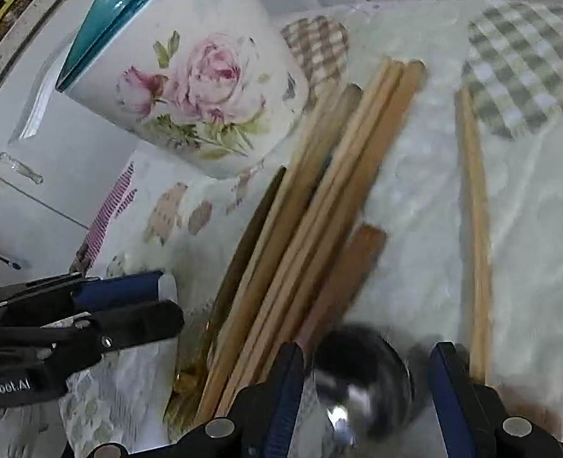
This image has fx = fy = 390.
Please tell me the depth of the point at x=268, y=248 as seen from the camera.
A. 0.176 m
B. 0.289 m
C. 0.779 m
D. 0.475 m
A
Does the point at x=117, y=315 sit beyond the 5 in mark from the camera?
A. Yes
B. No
A
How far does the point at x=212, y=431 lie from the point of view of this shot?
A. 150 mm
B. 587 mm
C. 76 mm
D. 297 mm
C
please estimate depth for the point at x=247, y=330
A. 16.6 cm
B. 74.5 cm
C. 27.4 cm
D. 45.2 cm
A
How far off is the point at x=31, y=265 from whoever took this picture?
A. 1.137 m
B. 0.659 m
B
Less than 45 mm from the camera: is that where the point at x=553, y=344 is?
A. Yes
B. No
B
